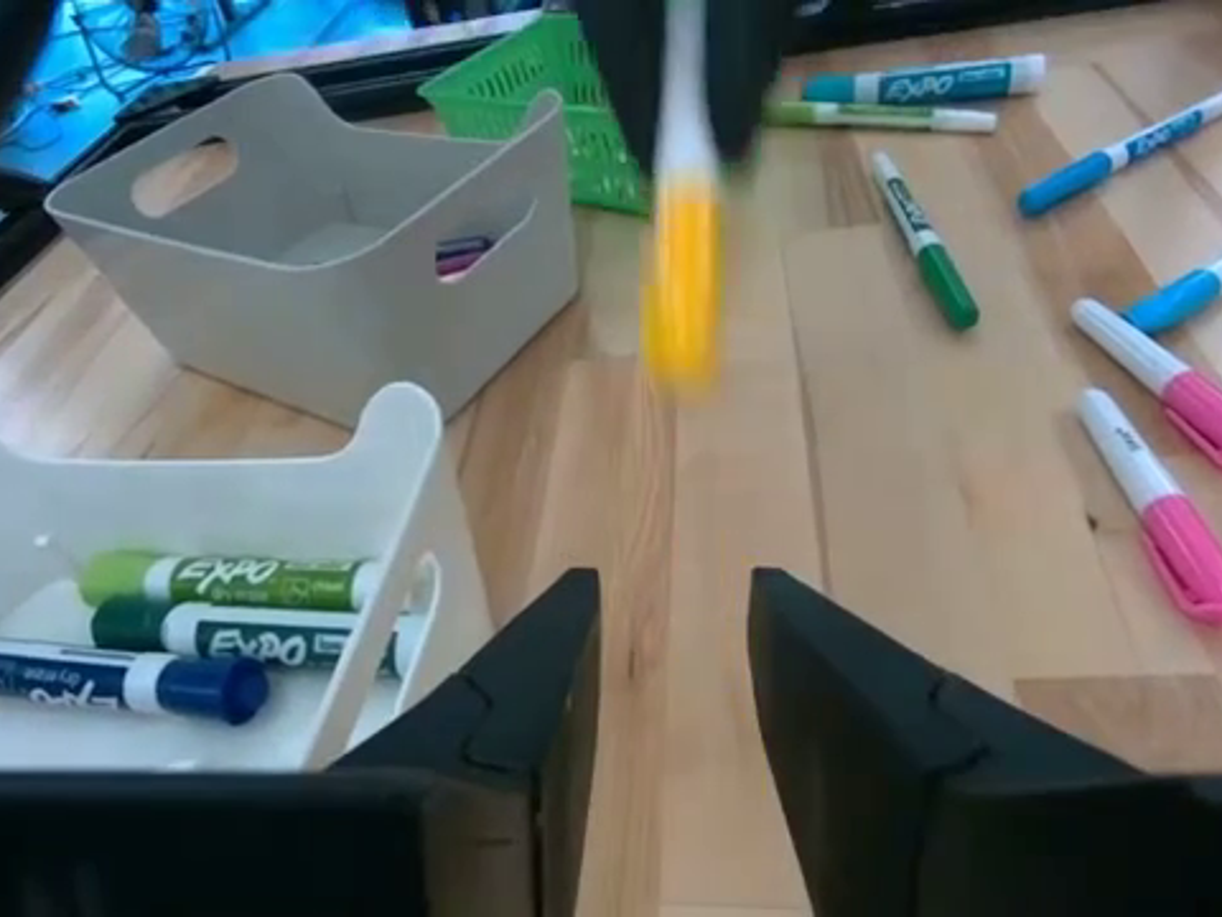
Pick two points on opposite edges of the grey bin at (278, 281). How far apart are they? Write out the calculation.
Real span ~ 20.3 cm
Edges: (68, 232), (573, 267)
Span in pixels = sqrt((573 - 68)**2 + (267 - 232)**2) = 506 px
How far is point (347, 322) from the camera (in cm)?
26.7
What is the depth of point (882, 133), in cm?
42.2
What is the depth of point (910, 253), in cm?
34.2
